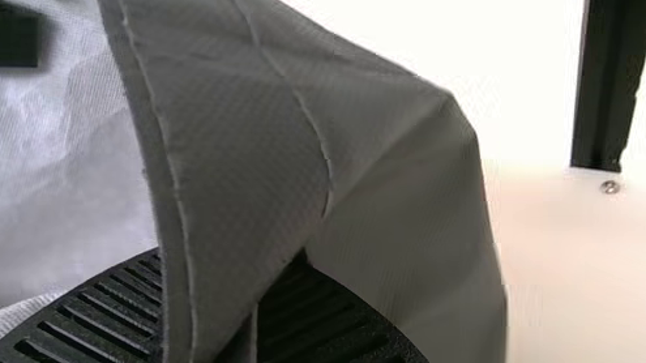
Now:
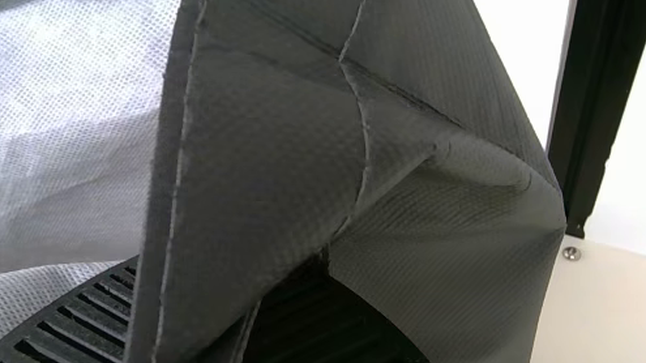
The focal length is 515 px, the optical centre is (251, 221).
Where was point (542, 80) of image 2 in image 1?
[567, 25]
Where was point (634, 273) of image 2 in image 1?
out of view
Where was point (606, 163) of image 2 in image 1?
[636, 95]
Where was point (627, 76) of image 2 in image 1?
out of view
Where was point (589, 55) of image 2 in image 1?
out of view
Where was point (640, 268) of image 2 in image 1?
out of view
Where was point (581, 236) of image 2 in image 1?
[618, 170]
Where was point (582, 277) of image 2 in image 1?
[621, 209]
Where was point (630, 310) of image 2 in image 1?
out of view
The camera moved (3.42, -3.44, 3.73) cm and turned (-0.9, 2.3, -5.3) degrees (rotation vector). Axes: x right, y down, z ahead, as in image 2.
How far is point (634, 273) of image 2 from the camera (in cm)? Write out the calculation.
Same point in image 1: out of view, so can't triangulate
Depth by eye ≈ 40.7 cm
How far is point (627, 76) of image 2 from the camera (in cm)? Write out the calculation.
Same point in image 1: out of view, so can't triangulate
Depth by eye ≈ 31.8 cm
